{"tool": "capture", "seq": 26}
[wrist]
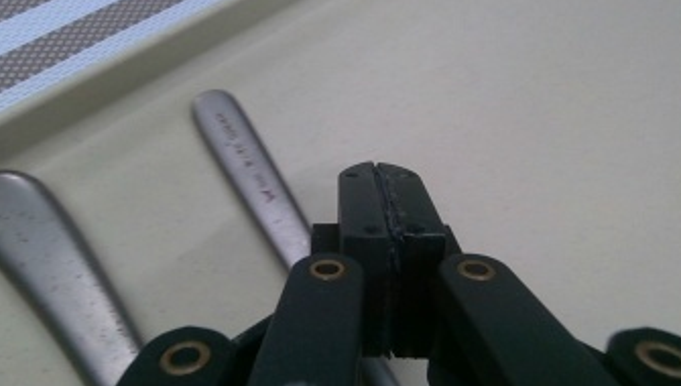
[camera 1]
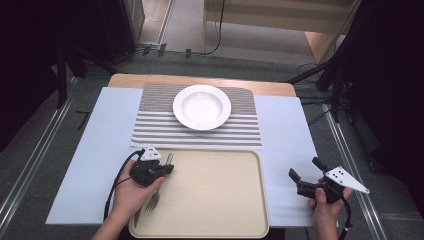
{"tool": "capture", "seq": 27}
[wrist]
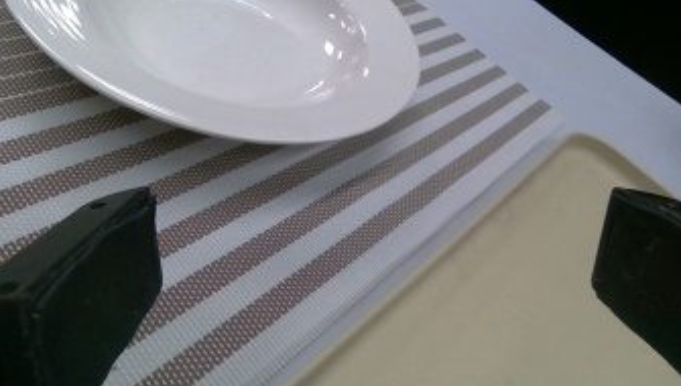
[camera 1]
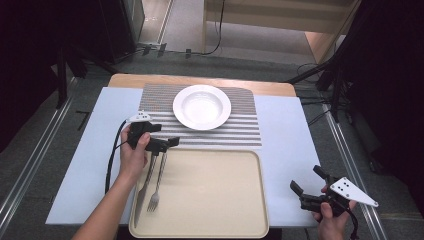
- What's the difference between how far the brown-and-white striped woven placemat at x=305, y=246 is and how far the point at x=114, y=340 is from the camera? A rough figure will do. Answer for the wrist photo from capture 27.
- 121 millimeters
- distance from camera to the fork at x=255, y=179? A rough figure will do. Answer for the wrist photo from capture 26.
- 116 millimeters
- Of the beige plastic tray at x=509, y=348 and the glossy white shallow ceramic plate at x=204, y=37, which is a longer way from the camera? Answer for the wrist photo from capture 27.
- the glossy white shallow ceramic plate
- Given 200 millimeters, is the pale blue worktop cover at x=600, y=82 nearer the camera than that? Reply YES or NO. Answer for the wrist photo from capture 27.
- NO
